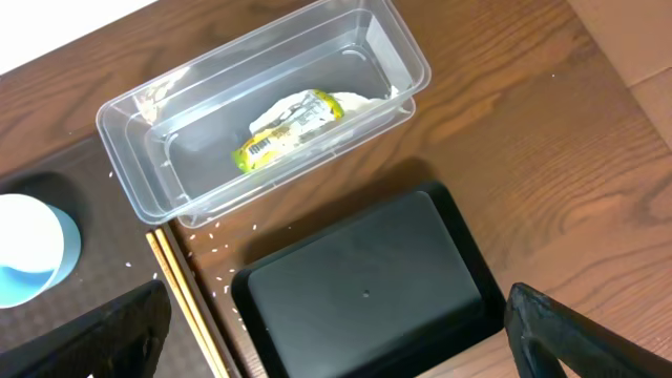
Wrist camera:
Input: Check whether the distance from the camera to the spot at pixel x=296, y=141 is below 70 cm. Yes or no?
Output: Yes.
Input: What's the z-distance of the spot at pixel x=634, y=263 from the camera? In cm, please. Digits only.
Output: 42.1
Input: Estimate depth: the spot at pixel x=303, y=37. In cm, please. Digits only.
Output: 39.8
Input: Tell me how far it is between the spot at pixel x=391, y=254 and the spot at pixel x=342, y=87. In cm, please. Digits only.
Output: 21.8
Input: what's the real distance the spot at pixel x=634, y=263 to the spot at pixel x=296, y=141
In cm, please. Digits only.
Output: 44.5
Input: What depth would a depth sensor at the camera report for the spot at pixel x=342, y=87? In cm, please. Digits only.
Output: 43.7
